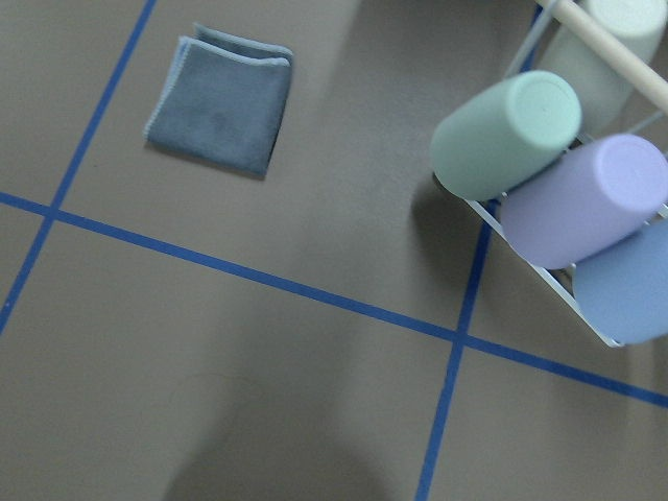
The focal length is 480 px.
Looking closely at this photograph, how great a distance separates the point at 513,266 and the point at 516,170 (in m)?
0.132

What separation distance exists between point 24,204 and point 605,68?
1.698ft

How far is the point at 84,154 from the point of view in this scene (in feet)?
1.567

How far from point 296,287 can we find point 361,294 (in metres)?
0.060

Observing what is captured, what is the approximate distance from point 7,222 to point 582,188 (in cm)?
50.0

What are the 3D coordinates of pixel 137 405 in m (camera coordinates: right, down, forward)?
(-0.173, 0.137, 0.422)

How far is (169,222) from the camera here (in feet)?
1.510

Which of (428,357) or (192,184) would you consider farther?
(192,184)

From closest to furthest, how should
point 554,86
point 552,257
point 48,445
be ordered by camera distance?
point 554,86, point 552,257, point 48,445

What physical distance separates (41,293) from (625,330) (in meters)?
0.496

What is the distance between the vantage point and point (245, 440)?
0.414m

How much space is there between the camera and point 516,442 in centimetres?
41.2

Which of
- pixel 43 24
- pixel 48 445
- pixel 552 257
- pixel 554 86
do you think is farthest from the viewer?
pixel 43 24

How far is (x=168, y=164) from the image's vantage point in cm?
47.4

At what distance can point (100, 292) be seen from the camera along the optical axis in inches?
17.54

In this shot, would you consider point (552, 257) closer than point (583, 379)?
Yes

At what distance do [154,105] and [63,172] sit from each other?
111 mm

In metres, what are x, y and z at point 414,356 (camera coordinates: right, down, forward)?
(0.071, 0.096, 0.429)

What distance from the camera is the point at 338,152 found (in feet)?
1.558

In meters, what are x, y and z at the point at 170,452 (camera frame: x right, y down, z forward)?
(-0.141, 0.174, 0.413)

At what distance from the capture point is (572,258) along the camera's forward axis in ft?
1.199

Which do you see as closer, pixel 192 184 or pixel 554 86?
pixel 554 86

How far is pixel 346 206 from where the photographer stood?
462 millimetres
